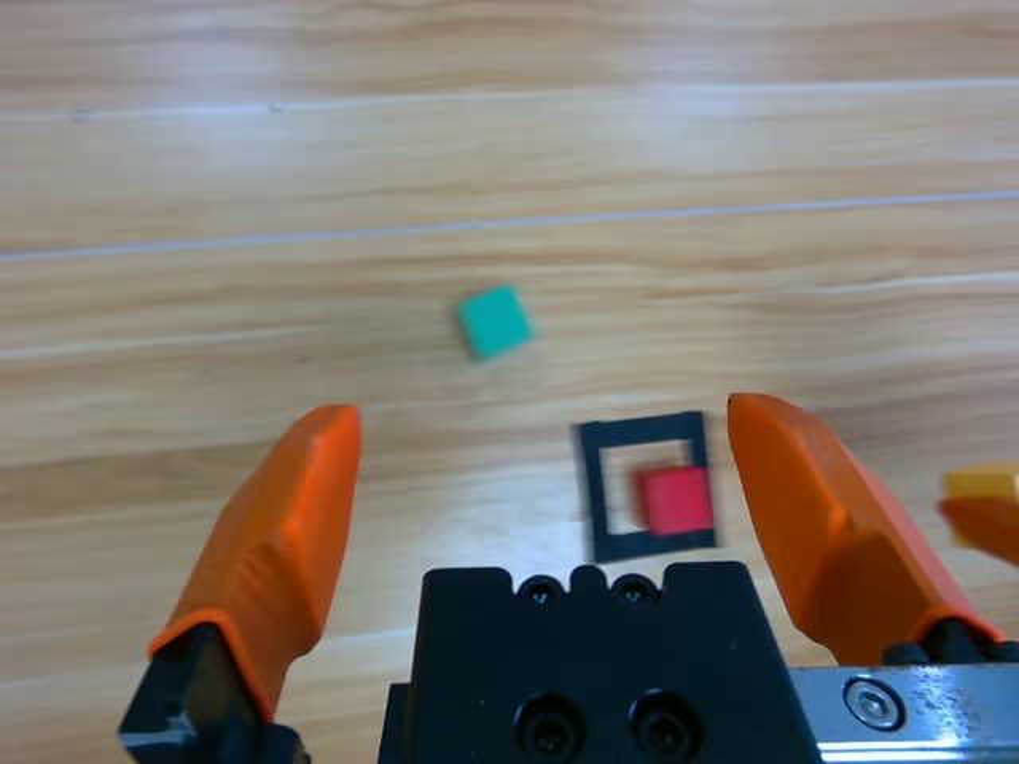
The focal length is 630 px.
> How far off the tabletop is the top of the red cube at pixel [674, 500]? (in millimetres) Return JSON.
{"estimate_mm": 39}
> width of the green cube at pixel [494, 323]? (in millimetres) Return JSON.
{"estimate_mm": 41}
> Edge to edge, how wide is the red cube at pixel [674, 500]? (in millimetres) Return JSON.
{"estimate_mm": 46}
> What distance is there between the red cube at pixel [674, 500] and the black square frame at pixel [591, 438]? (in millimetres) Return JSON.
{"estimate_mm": 74}
